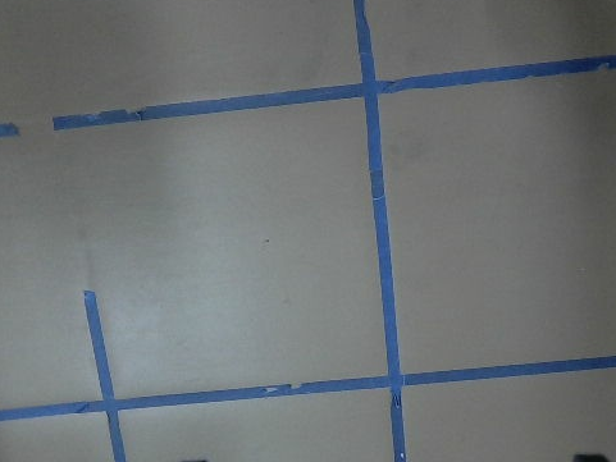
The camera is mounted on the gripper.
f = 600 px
**Camera-to-spot at [59, 159] range? (in centimeters)**
48.8 cm

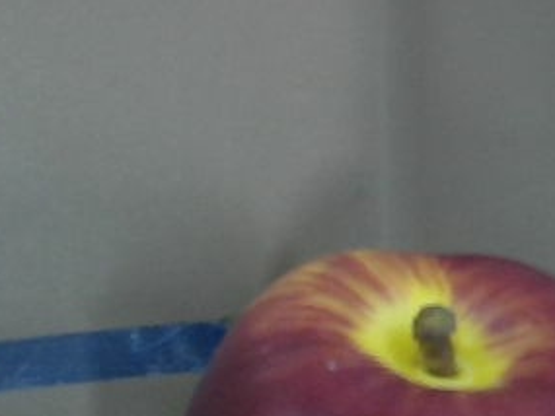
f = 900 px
**Camera-to-spot at [398, 115] range? (in centimeters)**
18.6 cm

